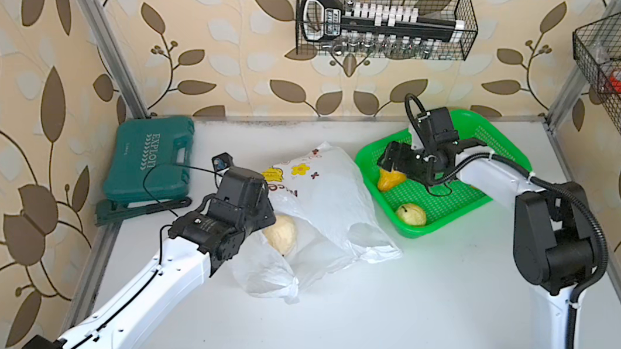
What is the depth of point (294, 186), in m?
0.87
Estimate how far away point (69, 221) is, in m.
0.94
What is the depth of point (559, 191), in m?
0.59
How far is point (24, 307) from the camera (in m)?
0.80
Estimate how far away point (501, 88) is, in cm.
119.9
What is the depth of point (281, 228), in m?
0.94
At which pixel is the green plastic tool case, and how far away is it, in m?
(150, 160), 1.082 m
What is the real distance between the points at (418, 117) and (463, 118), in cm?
31.6
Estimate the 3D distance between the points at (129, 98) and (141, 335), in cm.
87.9
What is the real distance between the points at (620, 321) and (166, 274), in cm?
89.8
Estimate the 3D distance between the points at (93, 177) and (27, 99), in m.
0.27
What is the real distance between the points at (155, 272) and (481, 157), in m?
0.52
